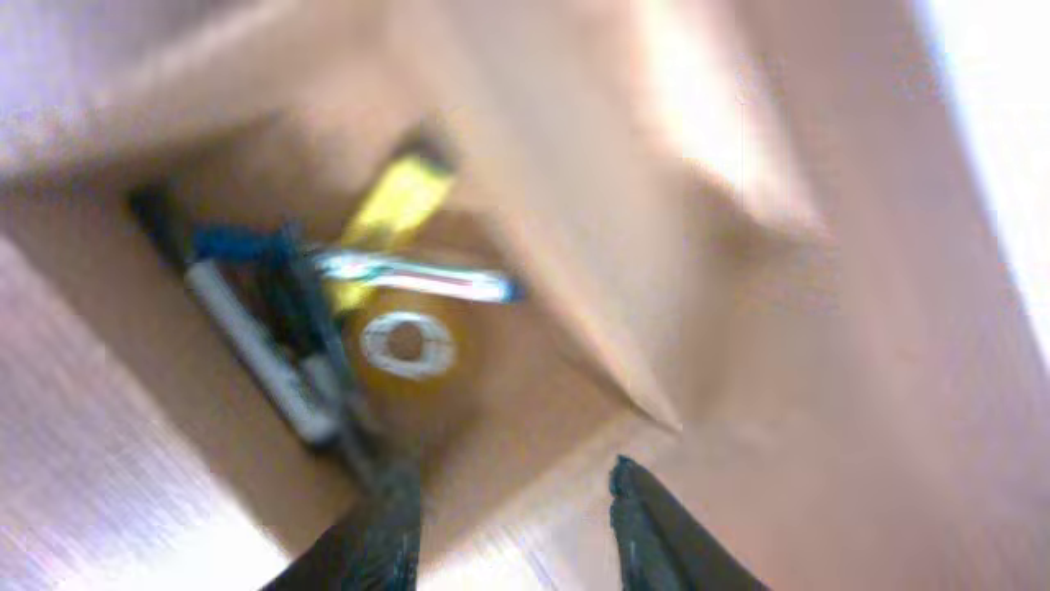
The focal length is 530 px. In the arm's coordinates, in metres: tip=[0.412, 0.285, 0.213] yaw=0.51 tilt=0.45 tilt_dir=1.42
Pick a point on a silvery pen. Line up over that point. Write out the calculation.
Silvery pen: pixel (410, 274)
Spot straight below the gripper: (414, 326)
Gap right in the picture ≈ -0.002 m
Gap up in the picture ≈ 0.029 m
Picture right, in the arm's axes = (cos(yaw), sin(yaw)) = (cos(0.51), sin(0.51)) = (0.873, 0.488)
Picture up, in the arm's axes = (-sin(yaw), cos(yaw)) = (-0.488, 0.873)
Move = gap right × picture right + gap up × picture up = -0.002 × (0.873, 0.488) + 0.029 × (-0.488, 0.873) = (-0.016, 0.024) m
Target = tip + move = (0.412, 0.285) + (-0.016, 0.024) = (0.396, 0.309) m
Length of the move = √((-0.016)² + 0.024²) = 0.029 m
Already lined up (within 0.02 m)? 0.029 ≥ 0.02, so no
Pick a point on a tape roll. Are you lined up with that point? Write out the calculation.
Tape roll: pixel (404, 343)
Spot straight below the gripper: (414, 326)
Gap right in the picture ≈ -0.006 m
Gap up in the picture ≈ -0.010 m
Picture right, in the arm's axes = (cos(yaw), sin(yaw)) = (cos(0.51), sin(0.51)) = (0.873, 0.488)
Picture up, in the arm's axes = (-sin(yaw), cos(yaw)) = (-0.488, 0.873)
Move = gap right × picture right + gap up × picture up = -0.006 × (0.873, 0.488) + (-0.010) × (-0.488, 0.873) = (0.000, -0.012) m
Target = tip + move = (0.412, 0.285) + (0.000, -0.012) = (0.412, 0.273) m
Length of the move = √(0.000² + (-0.012)²) = 0.012 m
Lined up (within 0.02 m)? 0.012 < 0.02, so yes
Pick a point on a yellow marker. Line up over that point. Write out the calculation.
Yellow marker: pixel (391, 209)
Spot straight below the gripper: (414, 326)
Gap right in the picture ≈ -0.012 m
Gap up in the picture ≈ 0.064 m
Picture right, in the arm's axes = (cos(yaw), sin(yaw)) = (cos(0.51), sin(0.51)) = (0.873, 0.488)
Picture up, in the arm's axes = (-sin(yaw), cos(yaw)) = (-0.488, 0.873)
Move = gap right × picture right + gap up × picture up = -0.012 × (0.873, 0.488) + 0.064 × (-0.488, 0.873) = (-0.042, 0.050) m
Target = tip + move = (0.412, 0.285) + (-0.042, 0.050) = (0.370, 0.335) m
Length of the move = √((-0.042)² + 0.050²) = 0.065 m
Already lined up (within 0.02 m)? 0.065 ≥ 0.02, so no
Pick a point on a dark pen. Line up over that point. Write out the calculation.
Dark pen: pixel (263, 335)
Spot straight below the gripper: (414, 326)
Gap right in the picture ≈ -0.074 m
Gap up in the picture ≈ 0.000 m
Picture right, in the arm's axes = (cos(yaw), sin(yaw)) = (cos(0.51), sin(0.51)) = (0.873, 0.488)
Picture up, in the arm's axes = (-sin(yaw), cos(yaw)) = (-0.488, 0.873)
Move = gap right × picture right + gap up × picture up = -0.074 × (0.873, 0.488) + 0.000 × (-0.488, 0.873) = (-0.065, -0.036) m
Target = tip + move = (0.412, 0.285) + (-0.065, -0.036) = (0.347, 0.249) m
Length of the move = √((-0.065)² + (-0.036)²) = 0.074 m
Already lined up (within 0.02 m)? 0.074 ≥ 0.02, so no
